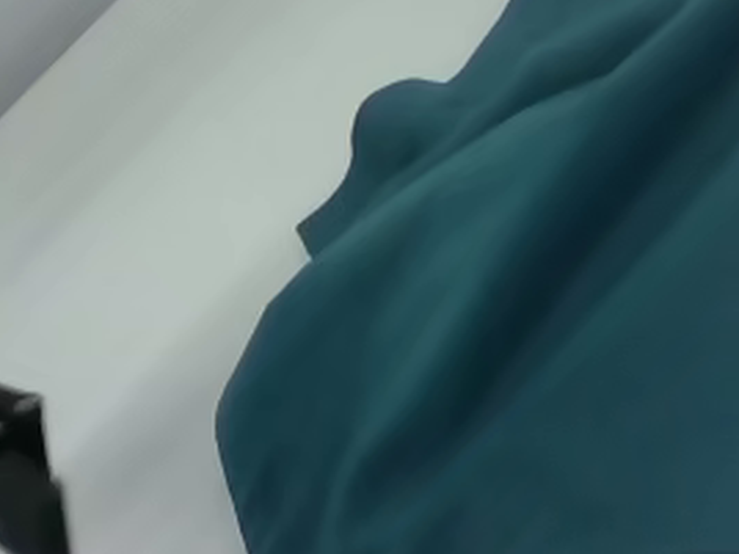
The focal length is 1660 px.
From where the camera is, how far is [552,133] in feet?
1.532

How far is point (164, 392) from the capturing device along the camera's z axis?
536mm

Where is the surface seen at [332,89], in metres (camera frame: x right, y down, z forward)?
(-0.013, -0.068, 0.605)

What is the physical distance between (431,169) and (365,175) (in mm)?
39

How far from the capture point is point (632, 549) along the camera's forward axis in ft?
1.208

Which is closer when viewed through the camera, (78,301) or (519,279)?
(519,279)

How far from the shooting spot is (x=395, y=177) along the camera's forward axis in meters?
0.520

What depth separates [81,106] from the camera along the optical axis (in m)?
0.754

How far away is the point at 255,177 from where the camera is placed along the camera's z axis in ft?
1.955

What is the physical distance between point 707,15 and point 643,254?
85mm

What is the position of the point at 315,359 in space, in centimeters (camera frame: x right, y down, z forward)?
(-1.5, 2.4, 47.6)

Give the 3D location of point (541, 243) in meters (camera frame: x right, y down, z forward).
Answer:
(0.045, -0.009, 0.444)

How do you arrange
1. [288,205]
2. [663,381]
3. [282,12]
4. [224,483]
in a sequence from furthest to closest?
[282,12], [288,205], [224,483], [663,381]

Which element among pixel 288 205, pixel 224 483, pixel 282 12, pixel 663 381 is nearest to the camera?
pixel 663 381

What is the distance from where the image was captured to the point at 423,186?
0.488 metres

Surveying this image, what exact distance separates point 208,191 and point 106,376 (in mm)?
86

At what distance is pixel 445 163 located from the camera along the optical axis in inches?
19.44

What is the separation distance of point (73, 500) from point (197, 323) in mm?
71

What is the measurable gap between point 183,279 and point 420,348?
151 millimetres

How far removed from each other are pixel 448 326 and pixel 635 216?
5.6 cm

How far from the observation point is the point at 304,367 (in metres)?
0.476

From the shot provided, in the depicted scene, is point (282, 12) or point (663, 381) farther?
point (282, 12)

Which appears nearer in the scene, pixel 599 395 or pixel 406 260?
pixel 599 395
